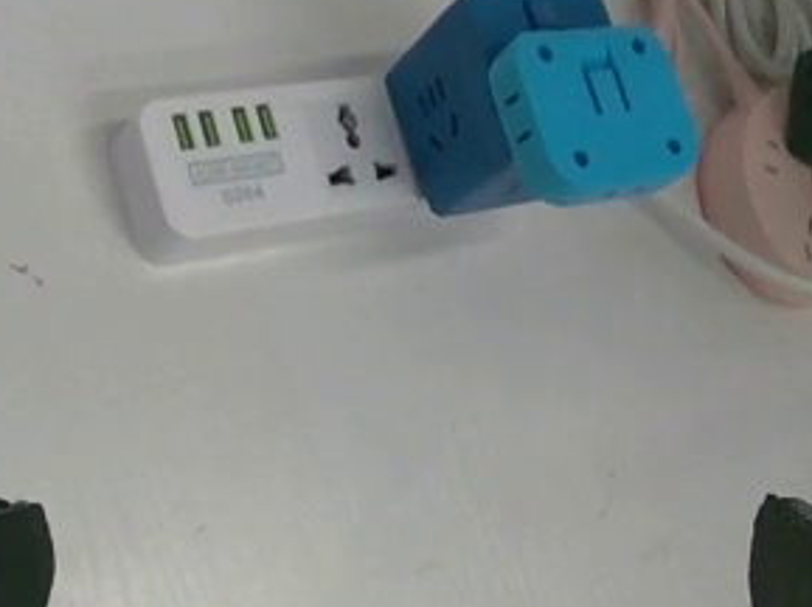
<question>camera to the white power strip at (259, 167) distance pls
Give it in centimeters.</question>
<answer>42.1 cm</answer>
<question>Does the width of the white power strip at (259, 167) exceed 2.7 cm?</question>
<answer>yes</answer>
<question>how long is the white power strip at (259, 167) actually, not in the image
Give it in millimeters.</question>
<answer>107 mm</answer>
